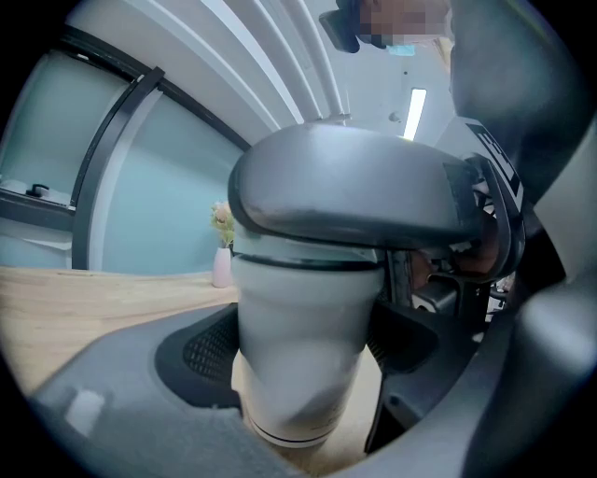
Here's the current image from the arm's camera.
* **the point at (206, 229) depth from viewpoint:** 90.2 centimeters
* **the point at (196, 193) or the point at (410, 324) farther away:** the point at (196, 193)
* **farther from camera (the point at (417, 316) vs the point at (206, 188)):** the point at (206, 188)
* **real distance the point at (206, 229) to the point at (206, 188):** 29.8 centimeters
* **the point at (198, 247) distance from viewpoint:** 84.7 centimeters
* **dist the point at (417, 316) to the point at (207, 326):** 9.3 centimeters
